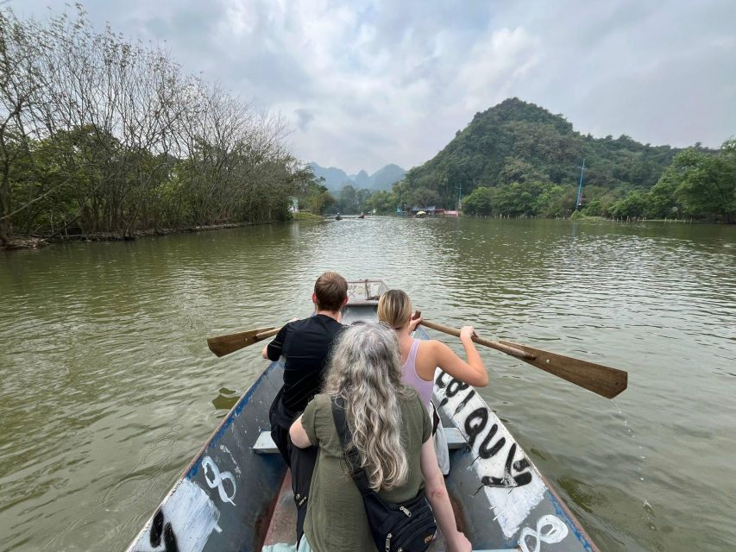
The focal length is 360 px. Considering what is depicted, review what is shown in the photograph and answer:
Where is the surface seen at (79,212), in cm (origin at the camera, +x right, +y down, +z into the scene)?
(-1882, -414, 2347)

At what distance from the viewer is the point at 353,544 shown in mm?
1488

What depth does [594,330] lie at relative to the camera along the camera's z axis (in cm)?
751

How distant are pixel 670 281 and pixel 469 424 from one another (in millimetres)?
12308

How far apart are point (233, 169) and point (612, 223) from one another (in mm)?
48366

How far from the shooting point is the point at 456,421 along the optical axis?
358cm

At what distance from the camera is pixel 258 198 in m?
48.6

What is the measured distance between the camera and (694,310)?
869 centimetres

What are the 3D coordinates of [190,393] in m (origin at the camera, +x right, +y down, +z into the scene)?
(-2.50, 1.65, 5.05)

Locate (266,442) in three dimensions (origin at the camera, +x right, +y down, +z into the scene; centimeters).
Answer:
(-88, 144, 310)

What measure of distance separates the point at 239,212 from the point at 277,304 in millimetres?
42215

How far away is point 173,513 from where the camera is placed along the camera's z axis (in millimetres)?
2166

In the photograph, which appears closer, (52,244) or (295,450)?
(295,450)

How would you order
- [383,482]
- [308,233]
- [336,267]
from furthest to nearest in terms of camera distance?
[308,233], [336,267], [383,482]

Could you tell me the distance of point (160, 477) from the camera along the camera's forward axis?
352 cm

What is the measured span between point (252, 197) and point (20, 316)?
41.7m

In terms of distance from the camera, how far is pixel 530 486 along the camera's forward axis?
253 centimetres

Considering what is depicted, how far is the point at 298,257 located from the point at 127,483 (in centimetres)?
1513

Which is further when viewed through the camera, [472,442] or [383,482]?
[472,442]

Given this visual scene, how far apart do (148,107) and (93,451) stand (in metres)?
27.8

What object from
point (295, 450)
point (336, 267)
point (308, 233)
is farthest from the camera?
point (308, 233)

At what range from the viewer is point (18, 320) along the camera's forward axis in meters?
7.89

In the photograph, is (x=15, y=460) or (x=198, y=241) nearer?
(x=15, y=460)
